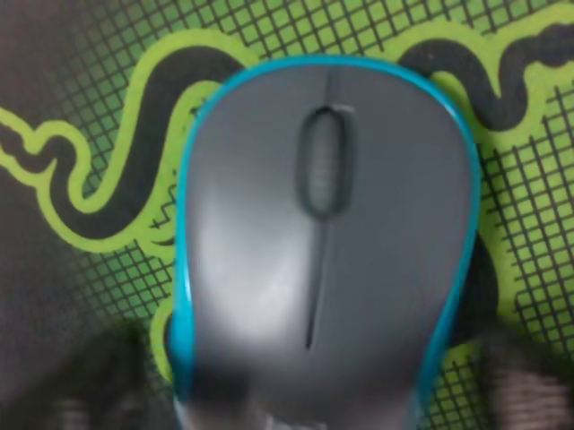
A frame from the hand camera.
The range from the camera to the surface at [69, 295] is 0.146 m.
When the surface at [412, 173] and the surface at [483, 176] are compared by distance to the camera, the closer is the surface at [412, 173].
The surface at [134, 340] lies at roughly 0.144 m from the camera.
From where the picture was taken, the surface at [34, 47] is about 0.126 m away.
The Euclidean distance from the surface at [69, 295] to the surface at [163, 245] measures 0.032 m.
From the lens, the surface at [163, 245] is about 0.136 m away.
